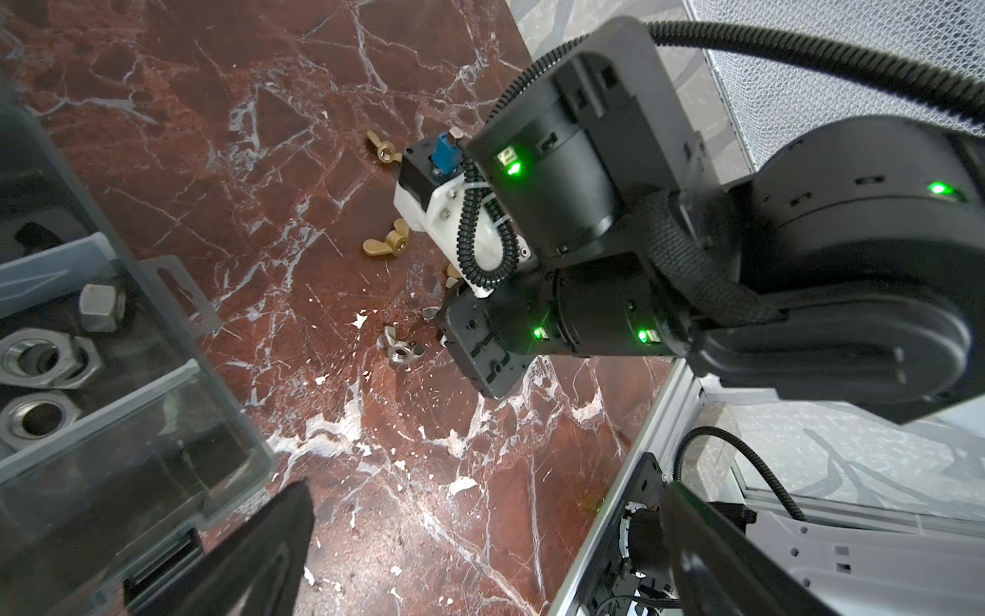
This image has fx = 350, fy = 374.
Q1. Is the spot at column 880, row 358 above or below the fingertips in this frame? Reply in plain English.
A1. The spot at column 880, row 358 appears above the fingertips in the frame.

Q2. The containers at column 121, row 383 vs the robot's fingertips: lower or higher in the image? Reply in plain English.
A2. The containers at column 121, row 383 is higher in the image.

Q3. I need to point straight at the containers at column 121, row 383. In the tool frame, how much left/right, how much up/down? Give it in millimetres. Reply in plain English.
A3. To center the containers at column 121, row 383 on the tool axis, the gripper moves 198 millimetres to the left and 31 millimetres down.

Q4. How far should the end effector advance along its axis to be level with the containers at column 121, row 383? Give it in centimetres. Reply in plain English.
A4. Along the tool axis, the containers at column 121, row 383 sits beyond the tool tip by 9.1 centimetres.

